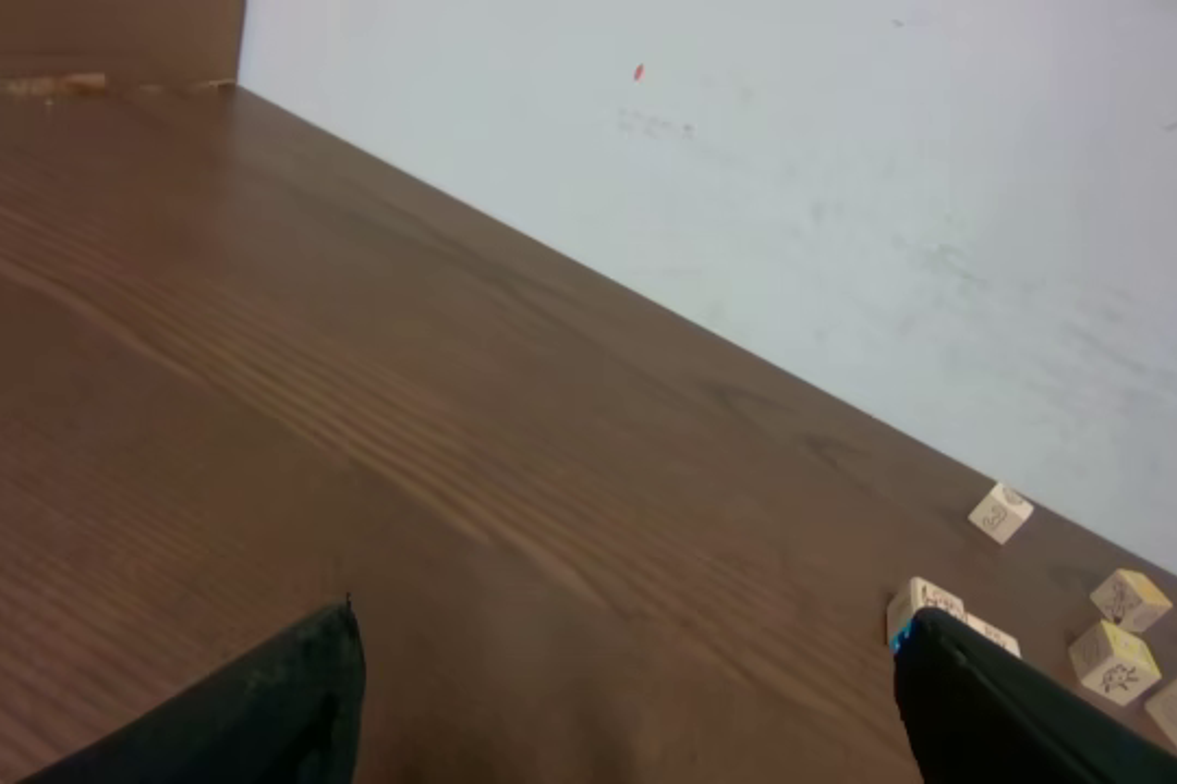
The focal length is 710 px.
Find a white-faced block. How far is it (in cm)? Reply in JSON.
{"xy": [1114, 665], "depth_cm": 41.2}
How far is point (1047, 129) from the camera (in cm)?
50.2
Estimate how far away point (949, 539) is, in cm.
50.1
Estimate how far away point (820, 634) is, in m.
0.37
